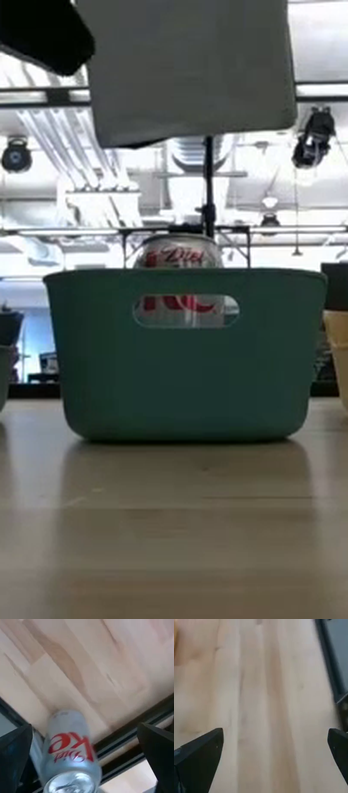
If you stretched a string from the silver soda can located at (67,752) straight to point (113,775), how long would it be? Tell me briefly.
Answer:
About 18.1 centimetres, straight-line.
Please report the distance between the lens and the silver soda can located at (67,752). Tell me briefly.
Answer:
Around 15.7 centimetres.
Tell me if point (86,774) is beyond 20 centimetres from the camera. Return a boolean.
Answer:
false
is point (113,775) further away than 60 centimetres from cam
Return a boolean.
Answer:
false
